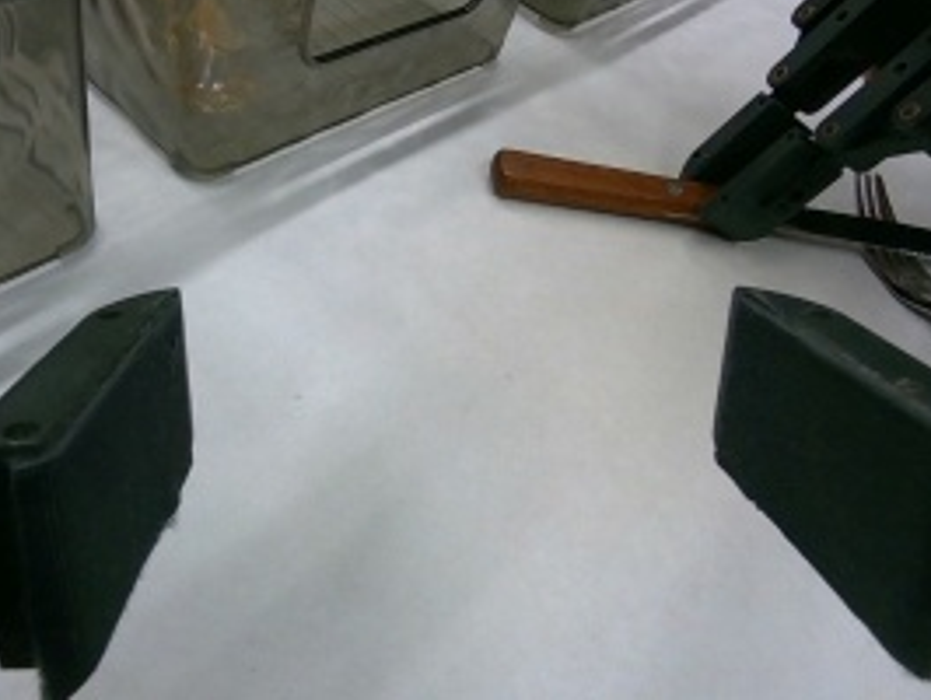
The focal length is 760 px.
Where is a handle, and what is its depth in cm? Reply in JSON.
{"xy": [537, 180], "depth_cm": 24.8}
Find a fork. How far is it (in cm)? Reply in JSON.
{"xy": [887, 264], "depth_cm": 27.5}
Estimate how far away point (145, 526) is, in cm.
8.3
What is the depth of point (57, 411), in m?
0.07
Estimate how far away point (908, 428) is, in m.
0.07
